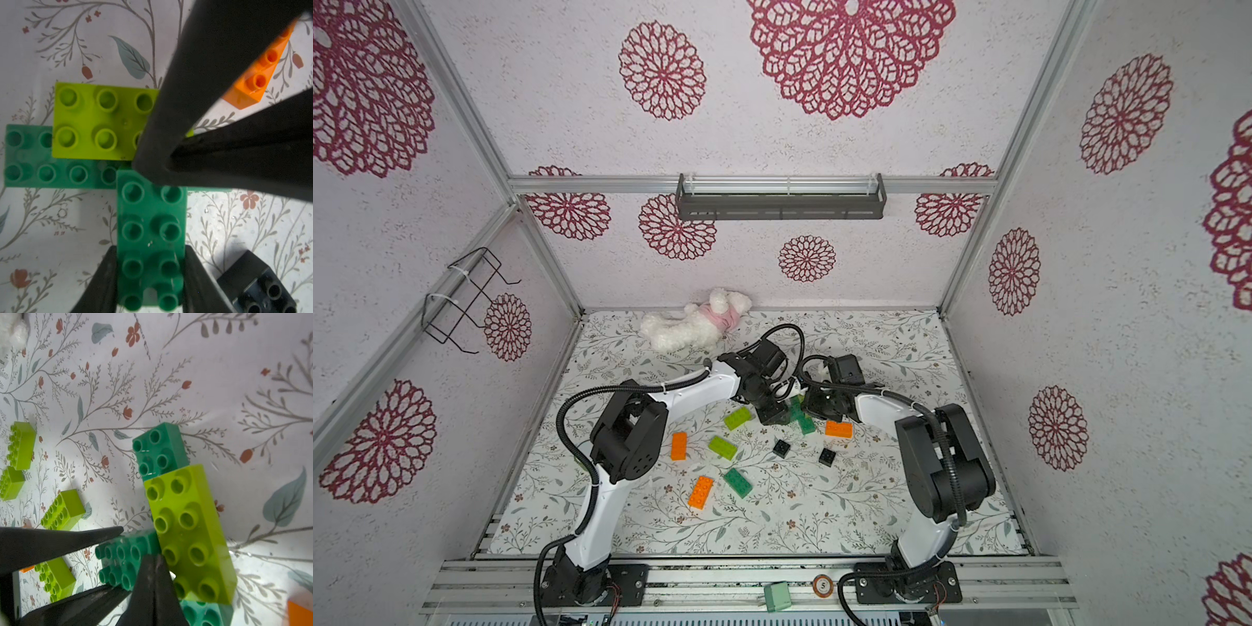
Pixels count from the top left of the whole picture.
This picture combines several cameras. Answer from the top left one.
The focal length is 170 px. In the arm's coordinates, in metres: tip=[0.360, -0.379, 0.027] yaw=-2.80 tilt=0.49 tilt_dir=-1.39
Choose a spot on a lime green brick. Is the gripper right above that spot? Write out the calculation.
Lime green brick: pixel (101, 122)
Going straight down, the gripper lands at: (153, 253)
Gap right in the picture: about -0.024 m
Gap up in the picture: about 0.064 m
Picture right, in the arm's axes = (cos(yaw), sin(yaw)) = (cos(-2.80), sin(-2.80)) = (-0.942, -0.335)
Picture up, in the arm's axes = (-sin(yaw), cos(yaw)) = (0.335, -0.942)
Move = gap right * picture right + gap up * picture up = -0.024 * (-0.942, -0.335) + 0.064 * (0.335, -0.942) = (0.044, -0.052) m
Target = tip + move = (0.360, -0.379) + (0.044, -0.052) = (0.404, -0.431) m
Length of the move = sqrt(0.044^2 + (-0.052)^2) = 0.068 m
Lined up (within 0.02 m)? 0.068 >= 0.02, so no
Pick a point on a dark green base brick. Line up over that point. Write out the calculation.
Dark green base brick: pixel (41, 162)
Going straight down, the gripper lands at: (153, 253)
Gap right in the picture: about -0.062 m
Gap up in the picture: about 0.047 m
Picture right, in the arm's axes = (cos(yaw), sin(yaw)) = (cos(-2.80), sin(-2.80)) = (-0.942, -0.335)
Picture up, in the arm's axes = (-sin(yaw), cos(yaw)) = (0.335, -0.942)
Move = gap right * picture right + gap up * picture up = -0.062 * (-0.942, -0.335) + 0.047 * (0.335, -0.942) = (0.074, -0.024) m
Target = tip + move = (0.360, -0.379) + (0.074, -0.024) = (0.434, -0.403) m
Length of the move = sqrt(0.074^2 + (-0.024)^2) = 0.078 m
Lined up already (within 0.02 m)? 0.078 >= 0.02, so no
